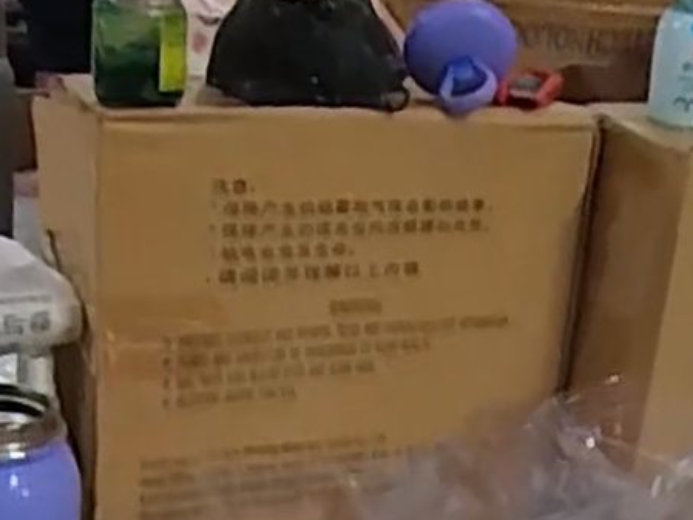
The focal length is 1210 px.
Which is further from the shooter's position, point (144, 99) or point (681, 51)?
point (681, 51)

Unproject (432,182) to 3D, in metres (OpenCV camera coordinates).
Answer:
(0.047, -0.042, 0.659)

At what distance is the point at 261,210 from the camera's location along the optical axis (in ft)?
2.026

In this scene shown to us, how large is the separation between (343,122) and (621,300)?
19.1cm

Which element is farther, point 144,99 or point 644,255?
point 644,255

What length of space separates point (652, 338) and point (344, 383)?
17.2 cm

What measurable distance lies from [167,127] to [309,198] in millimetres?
81

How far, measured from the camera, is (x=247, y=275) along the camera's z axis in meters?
0.628

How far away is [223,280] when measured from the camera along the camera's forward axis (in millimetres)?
626

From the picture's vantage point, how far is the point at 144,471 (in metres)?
0.637

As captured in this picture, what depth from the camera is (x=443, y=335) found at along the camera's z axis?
694mm

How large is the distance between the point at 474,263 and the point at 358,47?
14.0cm

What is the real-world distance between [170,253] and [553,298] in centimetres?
23.0

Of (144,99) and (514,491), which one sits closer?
(144,99)

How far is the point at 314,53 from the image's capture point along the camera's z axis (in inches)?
25.28

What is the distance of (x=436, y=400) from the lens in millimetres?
699

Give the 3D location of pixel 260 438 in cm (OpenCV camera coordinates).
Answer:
(-4.8, 9.9, 66.5)

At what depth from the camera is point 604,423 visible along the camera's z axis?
26.18 inches

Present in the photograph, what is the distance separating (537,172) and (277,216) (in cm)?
15.7

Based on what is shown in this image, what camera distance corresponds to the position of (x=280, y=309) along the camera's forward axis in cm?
64.0

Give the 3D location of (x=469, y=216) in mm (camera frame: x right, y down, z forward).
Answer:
(69, -24, 678)
